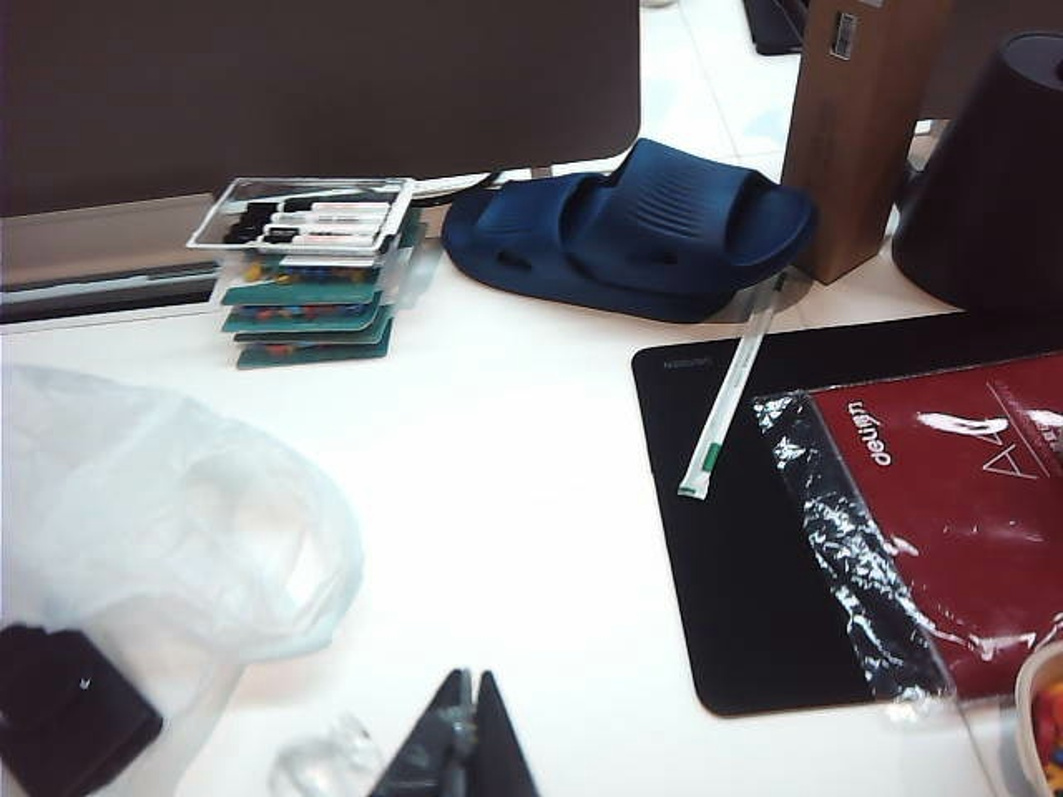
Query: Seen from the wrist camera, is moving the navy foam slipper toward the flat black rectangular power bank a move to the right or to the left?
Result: left
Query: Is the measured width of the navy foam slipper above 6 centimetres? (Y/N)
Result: Y
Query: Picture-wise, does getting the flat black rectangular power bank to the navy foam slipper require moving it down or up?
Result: up
